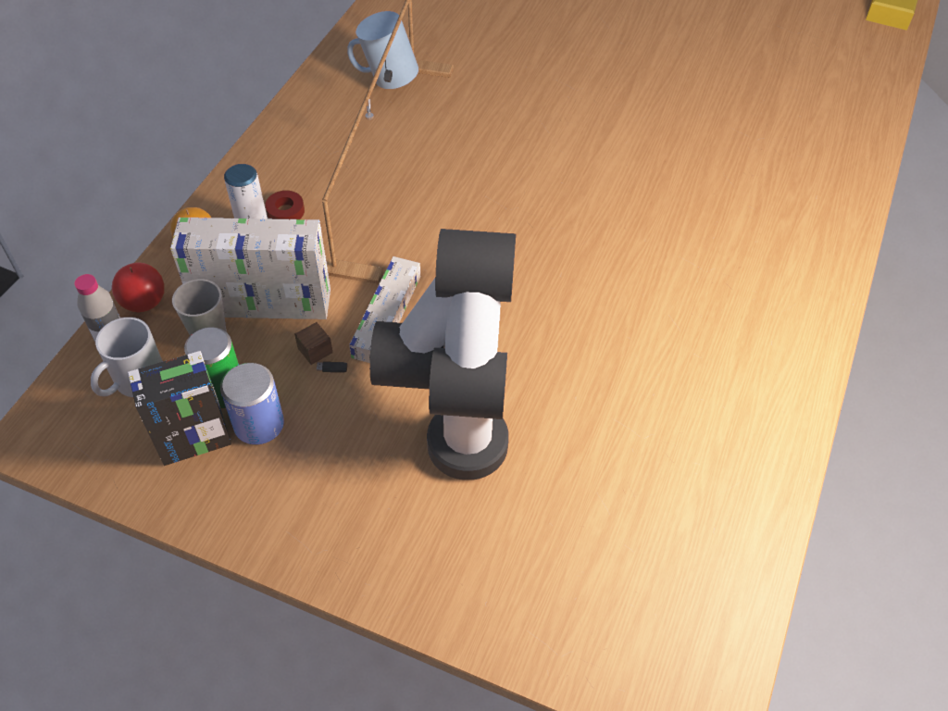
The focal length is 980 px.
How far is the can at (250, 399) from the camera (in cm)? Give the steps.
Physical span ≈ 12.2 cm
Edges: (241, 364), (262, 442)
Span in pixels = √((262 - 241)² + (442 - 364)²) = 81 px
Distance from the camera = focal length × physical span / span in pixels = 980 × 12.2 / 81 = 147.6 cm
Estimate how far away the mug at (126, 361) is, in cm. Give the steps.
Physical span ≈ 11.7 cm
Edges: (126, 395), (128, 317)
Span in pixels = √((128 - 126)² + (395 - 317)²) = 78 px
Distance from the camera = focal length × physical span / span in pixels = 980 × 11.7 / 78 = 147.0 cm
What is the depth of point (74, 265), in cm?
285.2
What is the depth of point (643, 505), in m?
1.39
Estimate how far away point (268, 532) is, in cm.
136.0
